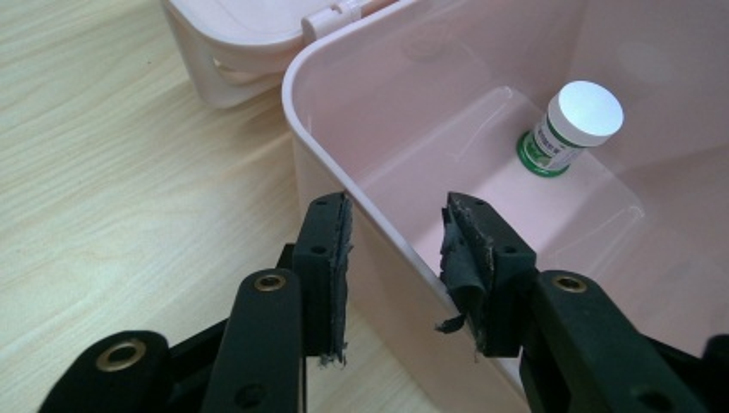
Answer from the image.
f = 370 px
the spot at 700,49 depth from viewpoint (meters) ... 0.195
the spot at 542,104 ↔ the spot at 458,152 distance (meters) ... 0.081
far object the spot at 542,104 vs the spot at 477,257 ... spot at 542,104
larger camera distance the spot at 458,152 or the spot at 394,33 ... spot at 458,152
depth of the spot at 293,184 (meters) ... 0.238
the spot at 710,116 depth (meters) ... 0.208
